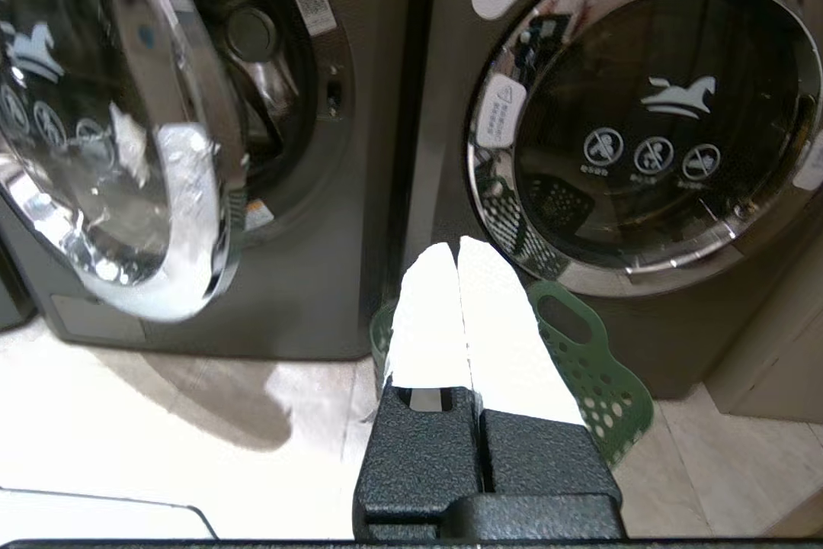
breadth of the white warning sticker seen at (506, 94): 53 mm
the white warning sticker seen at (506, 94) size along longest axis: 96 mm
